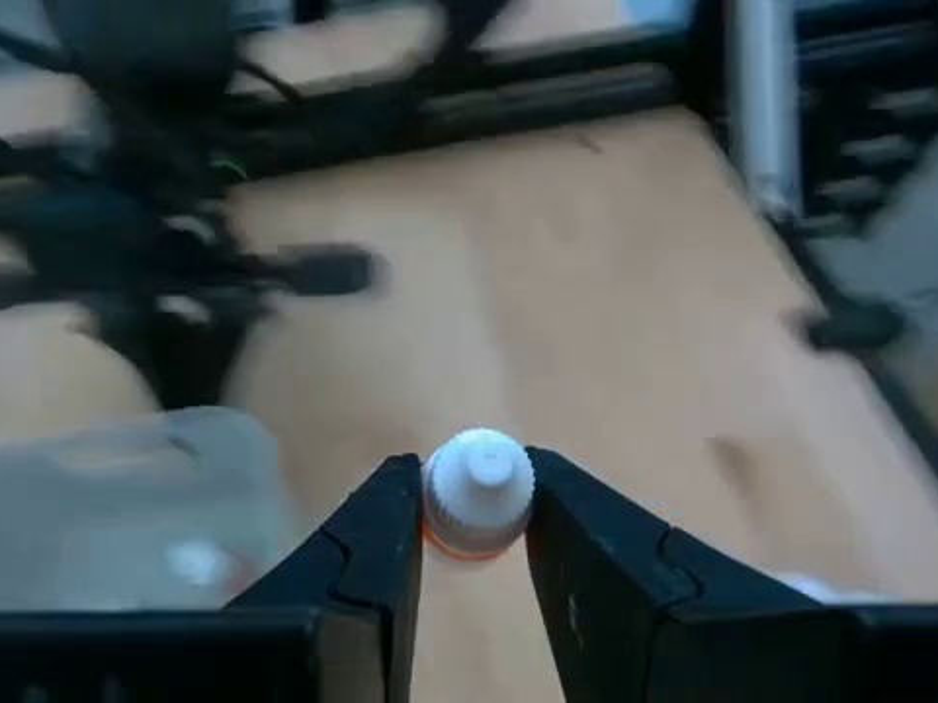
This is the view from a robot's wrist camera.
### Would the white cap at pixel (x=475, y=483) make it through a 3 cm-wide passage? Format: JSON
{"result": true}

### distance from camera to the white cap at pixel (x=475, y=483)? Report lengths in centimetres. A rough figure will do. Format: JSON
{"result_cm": 9}

